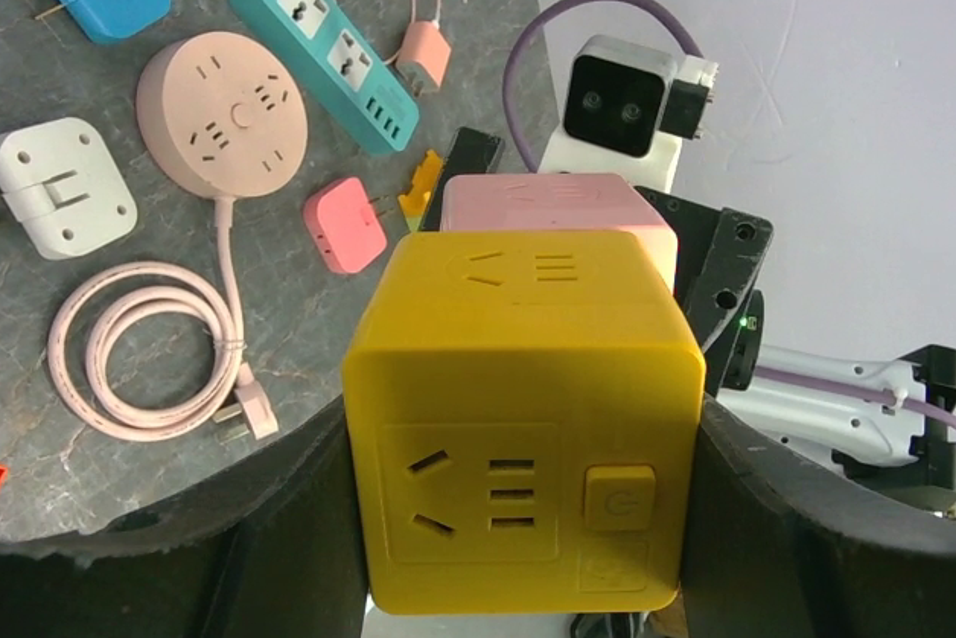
**Question:** For my lab report, what is the width of the yellow cube adapter located at x=524, y=366, in centimetres? No need to be exact.
**Answer:** Roughly 5 centimetres.

**Question:** How far is the yellow cube adapter located at x=524, y=366 to the pink cube located at x=551, y=201, in centimetres? No need to be exact.
**Answer:** Roughly 8 centimetres.

**Question:** Which one is deeper in the image, the pink cube located at x=551, y=201 or the yellow cube adapter located at x=524, y=366?
**Answer:** The pink cube.

